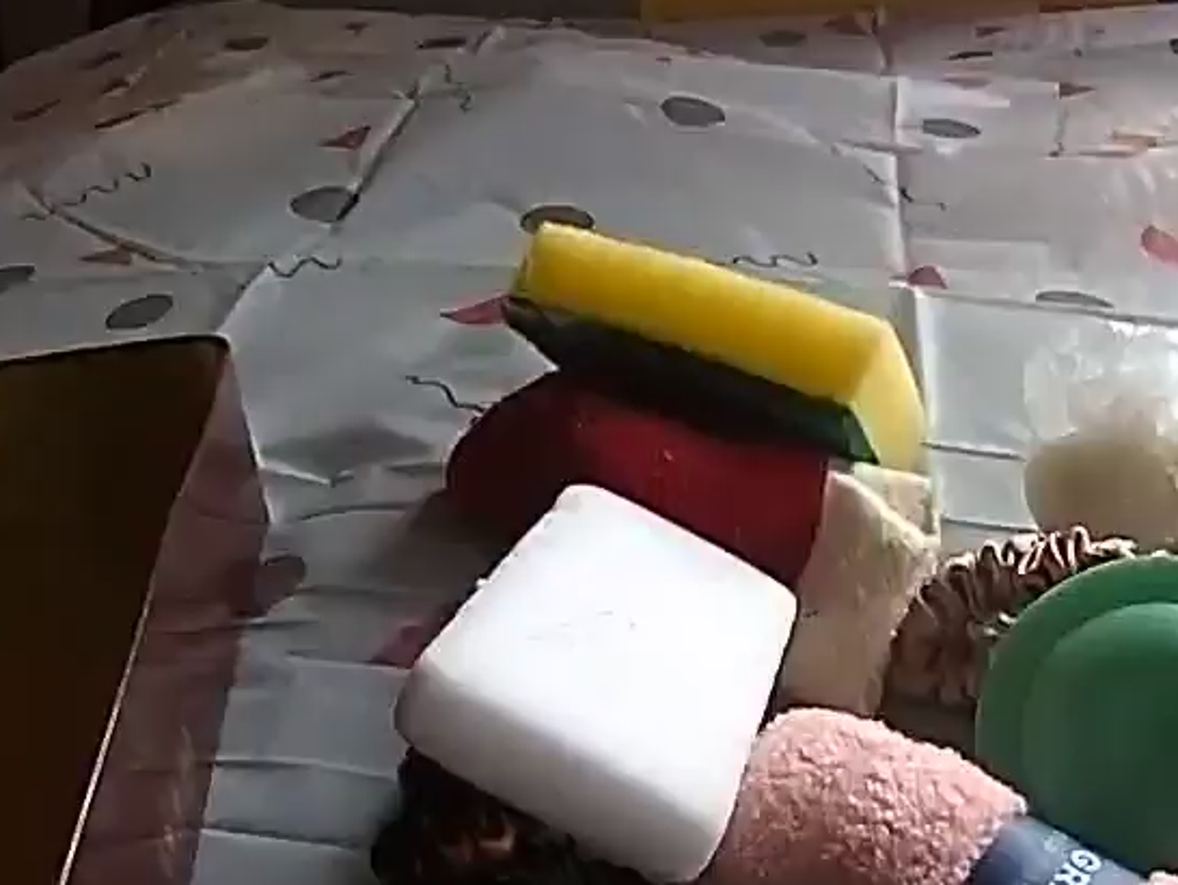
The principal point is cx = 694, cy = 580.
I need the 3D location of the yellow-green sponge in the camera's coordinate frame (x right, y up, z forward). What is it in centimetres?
0.0, 7.3, 31.4
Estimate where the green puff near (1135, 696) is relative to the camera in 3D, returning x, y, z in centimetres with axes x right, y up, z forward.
8.5, -1.1, 24.5
